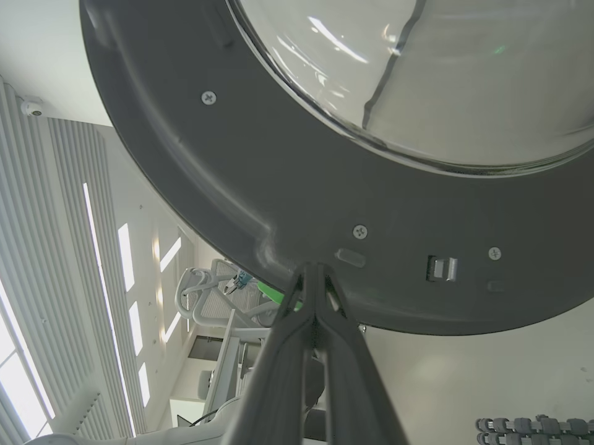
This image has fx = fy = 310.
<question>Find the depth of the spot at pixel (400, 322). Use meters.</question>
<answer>0.138</answer>
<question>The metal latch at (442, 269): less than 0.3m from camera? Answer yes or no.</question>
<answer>yes</answer>
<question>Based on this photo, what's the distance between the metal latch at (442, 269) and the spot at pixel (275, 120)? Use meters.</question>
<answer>0.106</answer>
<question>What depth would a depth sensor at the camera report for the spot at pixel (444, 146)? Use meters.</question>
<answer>0.150</answer>
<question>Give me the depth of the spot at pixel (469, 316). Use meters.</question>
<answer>0.138</answer>
